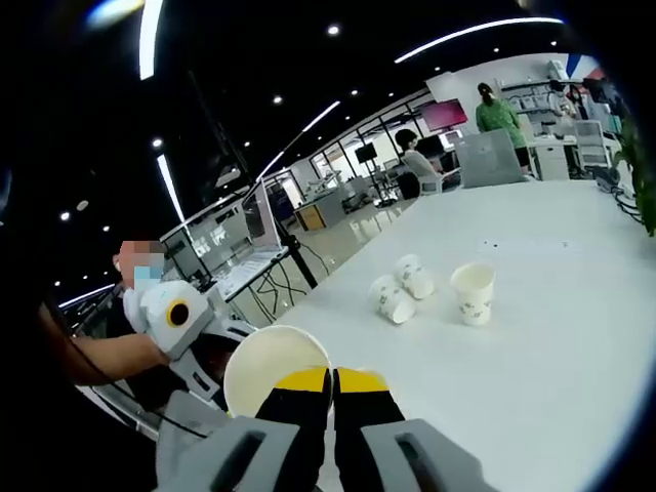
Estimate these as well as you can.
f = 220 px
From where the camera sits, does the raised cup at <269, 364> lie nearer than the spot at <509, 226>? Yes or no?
yes
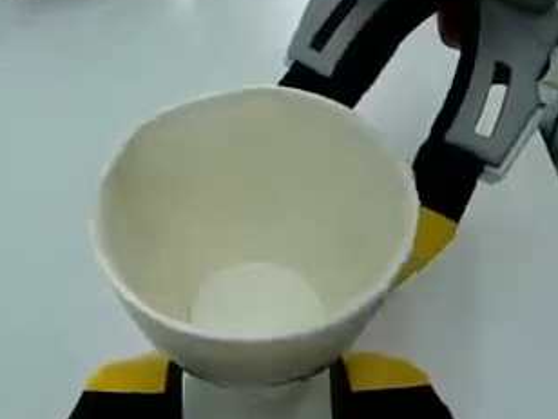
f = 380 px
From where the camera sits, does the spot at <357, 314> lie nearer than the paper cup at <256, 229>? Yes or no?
yes
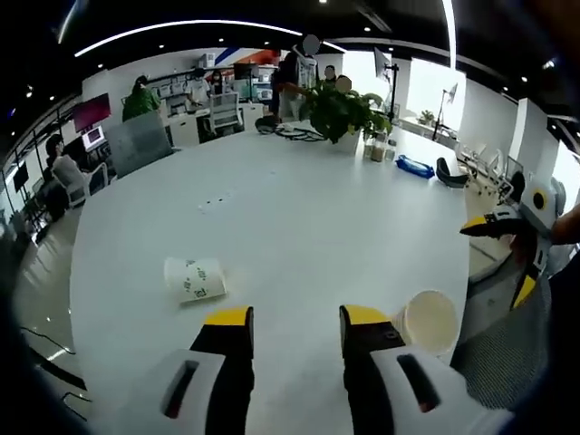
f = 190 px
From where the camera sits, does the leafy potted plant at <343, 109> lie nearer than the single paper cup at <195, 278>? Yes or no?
no
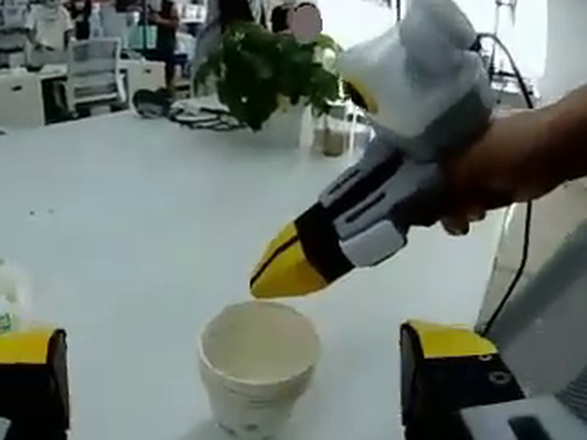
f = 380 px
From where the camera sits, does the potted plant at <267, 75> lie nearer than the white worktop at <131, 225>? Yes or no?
no
